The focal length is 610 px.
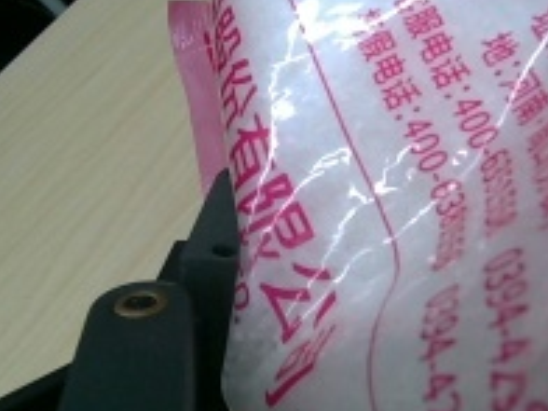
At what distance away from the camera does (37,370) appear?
0.897 feet

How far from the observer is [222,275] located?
0.090 m

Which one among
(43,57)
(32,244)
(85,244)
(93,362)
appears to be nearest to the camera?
(93,362)

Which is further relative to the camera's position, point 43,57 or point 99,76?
point 43,57

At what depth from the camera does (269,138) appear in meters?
0.098

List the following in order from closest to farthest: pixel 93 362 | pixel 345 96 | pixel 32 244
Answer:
pixel 93 362, pixel 345 96, pixel 32 244

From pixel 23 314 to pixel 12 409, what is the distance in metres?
0.246

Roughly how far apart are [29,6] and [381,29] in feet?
6.119

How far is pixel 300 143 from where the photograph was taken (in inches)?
3.76

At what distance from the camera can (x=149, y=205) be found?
0.295 meters

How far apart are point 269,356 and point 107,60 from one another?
35.5 cm

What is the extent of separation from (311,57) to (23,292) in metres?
0.254

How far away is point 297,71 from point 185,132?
0.711 feet

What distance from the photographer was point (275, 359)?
7.9 cm

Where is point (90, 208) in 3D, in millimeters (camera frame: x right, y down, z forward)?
(-92, 1, 319)

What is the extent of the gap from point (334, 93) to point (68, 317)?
0.724 ft

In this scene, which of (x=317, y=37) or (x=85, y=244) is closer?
(x=317, y=37)

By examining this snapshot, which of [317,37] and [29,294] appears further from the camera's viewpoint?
[29,294]

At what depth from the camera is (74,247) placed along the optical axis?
1.013 feet

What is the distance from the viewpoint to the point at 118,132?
0.345 meters

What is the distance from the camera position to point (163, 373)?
0.224ft

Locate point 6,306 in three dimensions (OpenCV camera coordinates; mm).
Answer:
(-130, 49, 311)

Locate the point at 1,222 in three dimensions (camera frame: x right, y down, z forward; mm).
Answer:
(-152, 9, 358)
